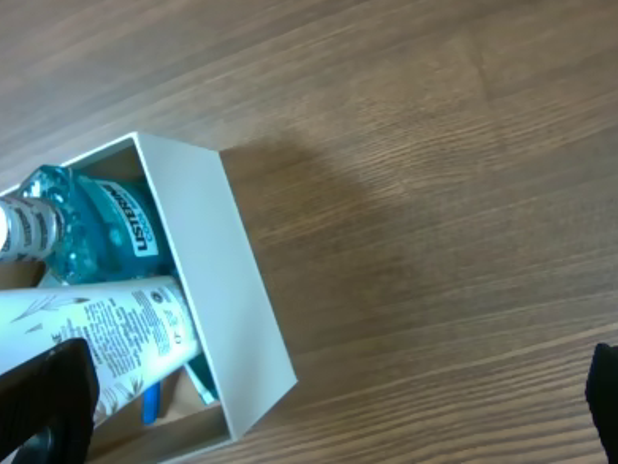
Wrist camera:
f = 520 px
- Is the box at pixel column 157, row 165 positioned to the left or right of the gripper in this frame? Format: JSON
- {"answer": "left"}
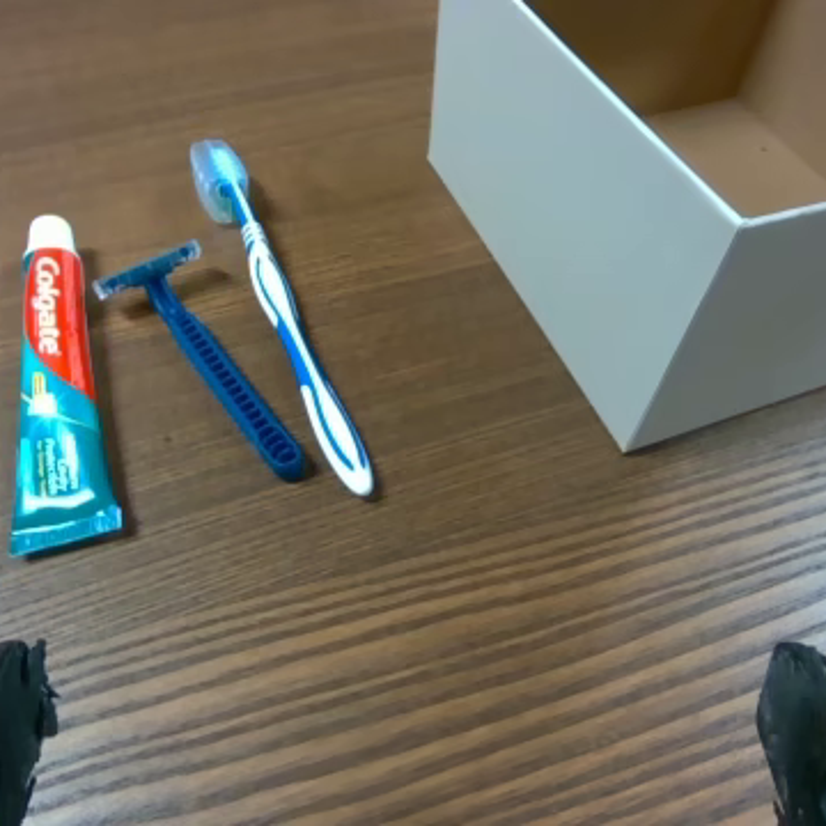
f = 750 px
- Is the toothbrush at pixel column 219, row 173 positioned to the left or right of the gripper in this frame? Format: JSON
- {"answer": "left"}
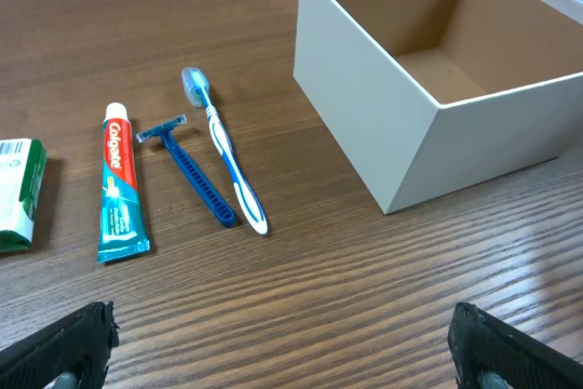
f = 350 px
- Is the handle at pixel column 247, row 200 positioned to the left or right of the gripper in this frame? Format: JSON
- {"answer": "left"}
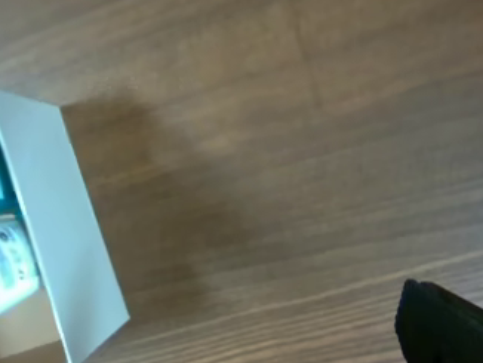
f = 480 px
- Is the box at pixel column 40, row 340 positioned to the left or right of the gripper in this frame? Format: JSON
- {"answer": "left"}
